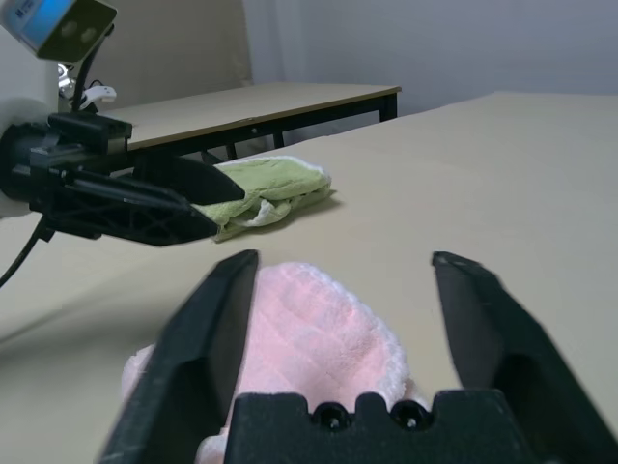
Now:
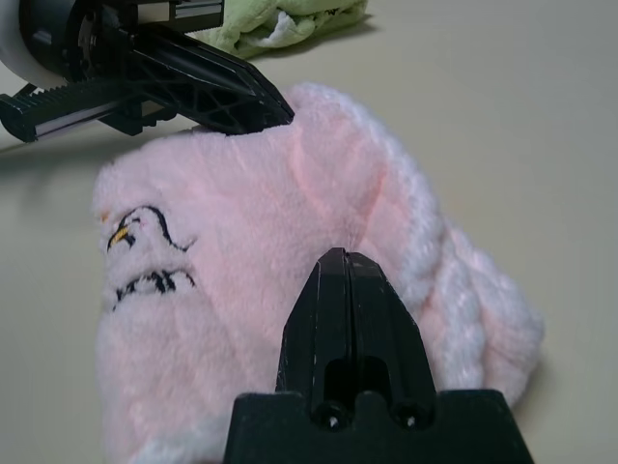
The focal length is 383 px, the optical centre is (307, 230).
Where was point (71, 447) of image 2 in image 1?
out of view
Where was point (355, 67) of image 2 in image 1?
[328, 241]
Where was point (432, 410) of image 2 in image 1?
on the gripper
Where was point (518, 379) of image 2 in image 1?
out of view
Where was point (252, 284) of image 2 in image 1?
out of view
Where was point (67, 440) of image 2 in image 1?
out of view
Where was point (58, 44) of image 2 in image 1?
moved
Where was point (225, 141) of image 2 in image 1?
hidden
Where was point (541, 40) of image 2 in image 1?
[470, 210]
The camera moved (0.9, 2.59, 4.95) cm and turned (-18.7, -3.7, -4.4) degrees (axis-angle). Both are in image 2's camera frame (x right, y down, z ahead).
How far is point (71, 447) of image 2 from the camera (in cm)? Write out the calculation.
Match in image 1: out of view, so can't triangulate
Estimated depth ≈ 11.7 cm
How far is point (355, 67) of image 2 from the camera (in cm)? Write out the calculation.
Match in image 1: (328, 241)
Lens distortion: small
Without the rotation = (328, 241) rotated by (18.7, 3.7, 4.4) degrees = (359, 115)
Parallax in y = 115 - 67 = 48 px
Pixels from centre = 115 - 230 = -115 px
Depth = (focal length · move down - pixels from centre · move ahead) / parallax = (383 · 2.59 - (-115) · 4.95) / 48 = (991.97 - (-569.25)) / 48 = 1561.22 / 48 = 32.5 cm
